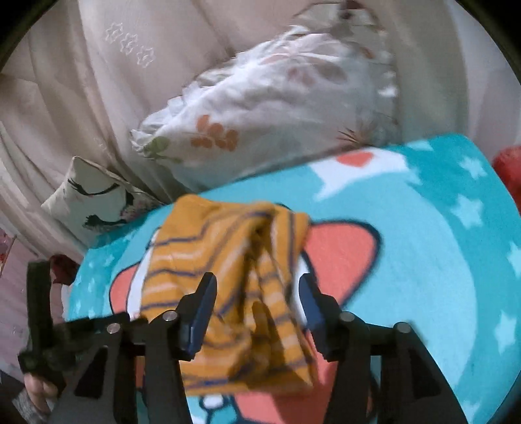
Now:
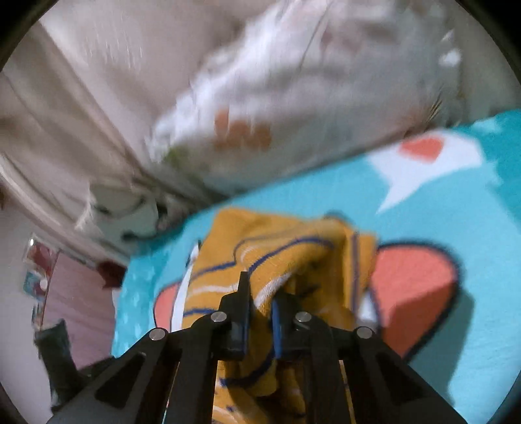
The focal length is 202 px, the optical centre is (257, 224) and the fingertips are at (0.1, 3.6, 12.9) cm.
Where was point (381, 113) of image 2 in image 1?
[325, 131]
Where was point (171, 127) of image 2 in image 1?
[159, 120]
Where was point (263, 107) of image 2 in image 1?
[236, 116]
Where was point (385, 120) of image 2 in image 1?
[327, 136]
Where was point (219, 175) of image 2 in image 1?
[188, 169]
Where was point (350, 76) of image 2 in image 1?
[305, 101]
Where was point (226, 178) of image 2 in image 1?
[193, 174]
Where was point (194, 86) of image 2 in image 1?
[185, 93]
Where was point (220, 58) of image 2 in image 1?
[211, 75]
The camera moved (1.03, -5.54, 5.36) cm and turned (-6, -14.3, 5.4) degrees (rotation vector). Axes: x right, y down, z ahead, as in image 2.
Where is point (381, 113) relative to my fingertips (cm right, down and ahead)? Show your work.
Same point in image 1: (325, 131)
Lens distortion: too large to triangulate
Depth ≈ 16.5 cm
Right of the camera ≈ 13.7 cm
Down from the camera ≈ -12.1 cm
Offset = (right, down, depth) − fingertips = (13.7, -12.1, 16.5) − (0.1, 3.6, 12.9) = (13.6, -15.7, 3.6) cm
Would the fingertips close on that exact spot? no
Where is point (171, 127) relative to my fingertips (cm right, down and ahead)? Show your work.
Same point in image 1: (159, 120)
Lens distortion: too large to triangulate
Depth ≈ 25.6 cm
Right of the camera ≈ -12.8 cm
Down from the camera ≈ -14.4 cm
Offset = (right, down, depth) − fingertips = (-12.8, -14.4, 25.6) − (0.1, 3.6, 12.9) = (-12.9, -18.0, 12.7) cm
Would the fingertips close on that exact spot? no
